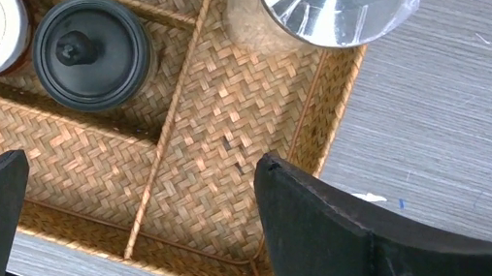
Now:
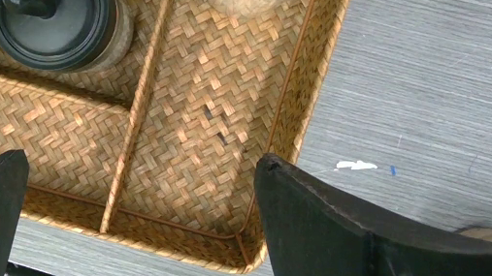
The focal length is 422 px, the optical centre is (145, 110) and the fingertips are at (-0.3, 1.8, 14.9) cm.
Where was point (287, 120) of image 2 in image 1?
[303, 154]
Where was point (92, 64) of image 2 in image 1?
[125, 102]
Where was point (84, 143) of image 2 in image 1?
[107, 169]
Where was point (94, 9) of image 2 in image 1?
[133, 56]
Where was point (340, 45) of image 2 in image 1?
[354, 84]
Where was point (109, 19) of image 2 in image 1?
[146, 66]
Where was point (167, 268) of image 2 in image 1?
out of view
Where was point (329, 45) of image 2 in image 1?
[346, 89]
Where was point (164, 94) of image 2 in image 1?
[185, 125]
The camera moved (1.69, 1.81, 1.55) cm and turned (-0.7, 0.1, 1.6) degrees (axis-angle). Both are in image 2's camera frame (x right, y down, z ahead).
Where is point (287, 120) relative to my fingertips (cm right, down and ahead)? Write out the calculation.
In image 1: (303, 154)
Lens distortion: small
Without the rotation = (303, 154) rotated by (0.7, -0.1, -1.6) degrees = (303, 144)
Parallax in y = 144 - 120 = 24 px
Pixels from centre = 144 - 110 = 34 px
Depth = (focal length * move down - pixels from centre * move ahead) / parallax = (422 * 1.81 - 34 * 1.55) / 24 = (763.82 - 52.7) / 24 = 711.12 / 24 = 29.6 cm
Right of the camera = (x - centre x) * depth / focal length = (287 - 145) * 29.6 / 422 = 10.0 cm
Down from the camera = (y - centre y) * depth / focal length = (120 - 110) * 29.6 / 422 = 0.7 cm
Offset = (right, down, depth) - fingertips = (10.0, 0.7, 29.6) - (-0.3, 1.8, 14.9) = (10.3, -1.1, 14.7) cm
Between the fingers? no
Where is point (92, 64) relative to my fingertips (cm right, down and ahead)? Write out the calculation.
In image 1: (125, 102)
Lens distortion: small
Without the rotation = (125, 102) rotated by (0.7, -0.1, -1.6) degrees = (124, 97)
Parallax in y = 97 - 64 = 33 px
Pixels from centre = 97 - 110 = -13 px
Depth = (focal length * move down - pixels from centre * move ahead) / parallax = (422 * 1.81 - (-13) * 1.55) / 33 = (763.82 - (-20.15)) / 33 = 783.97 / 33 = 23.8 cm
Right of the camera = (x - centre x) * depth / focal length = (92 - 145) * 23.8 / 422 = -3.0 cm
Down from the camera = (y - centre y) * depth / focal length = (64 - 110) * 23.8 / 422 = -2.6 cm
Offset = (right, down, depth) - fingertips = (-3.0, -2.6, 23.8) - (-0.3, 1.8, 14.9) = (-2.7, -4.4, 8.9) cm
Between the fingers? no
